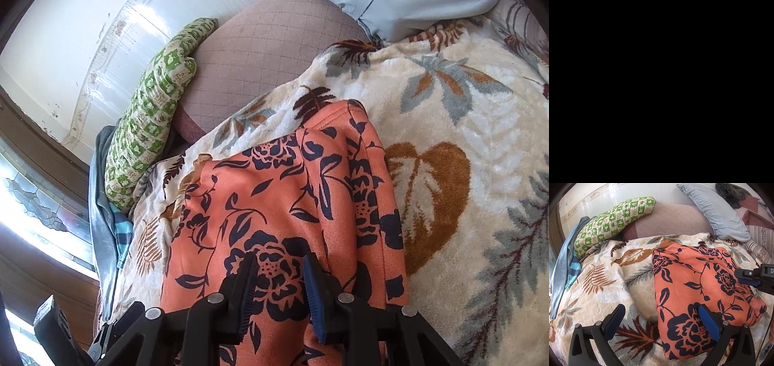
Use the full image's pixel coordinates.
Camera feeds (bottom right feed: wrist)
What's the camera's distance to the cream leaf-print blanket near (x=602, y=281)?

approx. 0.224 metres

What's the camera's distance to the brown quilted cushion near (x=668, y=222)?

approx. 0.392 metres

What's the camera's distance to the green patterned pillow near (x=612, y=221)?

approx. 0.291 metres

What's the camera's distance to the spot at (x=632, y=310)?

approx. 0.144 metres

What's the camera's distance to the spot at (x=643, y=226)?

approx. 0.392 metres

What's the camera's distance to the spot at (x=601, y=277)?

approx. 0.238 metres

